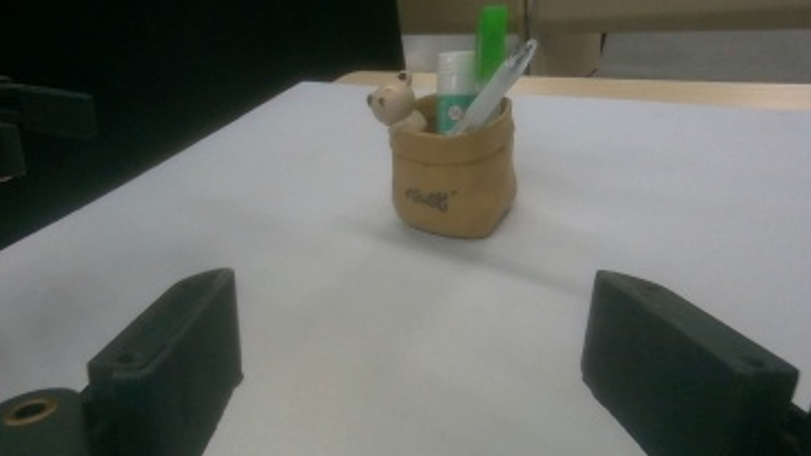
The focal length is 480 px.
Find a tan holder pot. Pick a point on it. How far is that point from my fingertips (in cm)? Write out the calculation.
Where the fingertips would meet: at (405, 291), depth ≈ 11.2 cm
Tan holder pot: at (455, 169), depth ≈ 28.9 cm
Ahead = object depth - fingertip depth = 28.9 - 11.2 = 17.7 cm
Right of the fingertips ≈ 4.4 cm
Down from the fingertips ≈ -6.3 cm
Straight-line distance = √(ahead² + right² + down²) = √(17.7² + 4.4² + (-6.3)²) = 19.3 cm
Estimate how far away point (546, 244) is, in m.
0.30
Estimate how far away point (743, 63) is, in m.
1.87
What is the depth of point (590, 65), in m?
2.06
